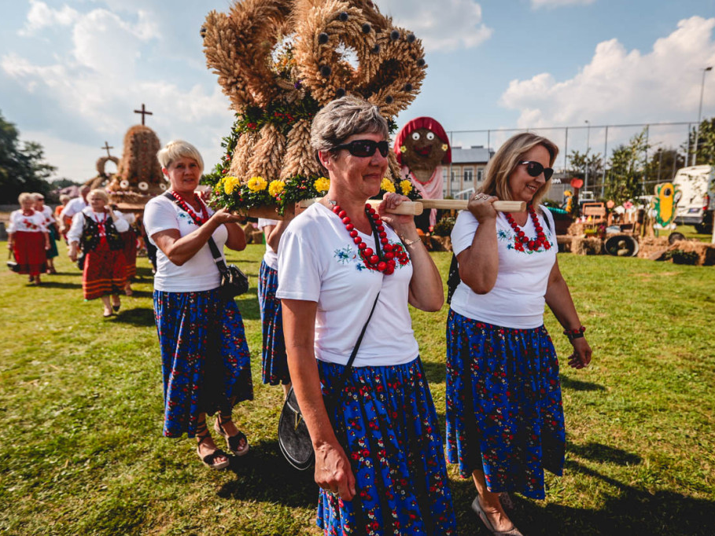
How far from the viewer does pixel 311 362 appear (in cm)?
148

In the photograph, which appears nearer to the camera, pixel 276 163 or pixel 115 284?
pixel 276 163

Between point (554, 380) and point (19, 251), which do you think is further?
point (19, 251)

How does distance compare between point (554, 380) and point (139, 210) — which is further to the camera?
point (139, 210)

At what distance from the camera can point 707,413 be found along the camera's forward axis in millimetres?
3624

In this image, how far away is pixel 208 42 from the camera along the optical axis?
2.83m

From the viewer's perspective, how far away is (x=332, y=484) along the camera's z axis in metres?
1.43

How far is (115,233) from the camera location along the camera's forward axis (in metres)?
7.12

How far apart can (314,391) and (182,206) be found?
6.42ft

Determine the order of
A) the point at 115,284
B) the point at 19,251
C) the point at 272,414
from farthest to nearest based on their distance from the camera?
the point at 19,251
the point at 115,284
the point at 272,414

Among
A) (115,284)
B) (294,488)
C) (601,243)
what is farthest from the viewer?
(601,243)

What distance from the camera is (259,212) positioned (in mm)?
2611

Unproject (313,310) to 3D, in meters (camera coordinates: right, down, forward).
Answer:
(-0.17, 0.16, 1.50)

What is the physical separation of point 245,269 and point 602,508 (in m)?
9.50

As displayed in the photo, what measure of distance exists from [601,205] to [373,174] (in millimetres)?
19069

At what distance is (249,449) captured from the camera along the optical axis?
328 cm

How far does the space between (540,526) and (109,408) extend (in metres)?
3.91

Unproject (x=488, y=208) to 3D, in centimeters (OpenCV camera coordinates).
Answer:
(67, -30, 202)

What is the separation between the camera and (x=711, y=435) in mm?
3286

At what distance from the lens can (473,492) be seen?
2.79 meters

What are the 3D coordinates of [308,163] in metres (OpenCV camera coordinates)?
(-0.31, -0.66, 2.51)

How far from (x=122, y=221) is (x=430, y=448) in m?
7.49
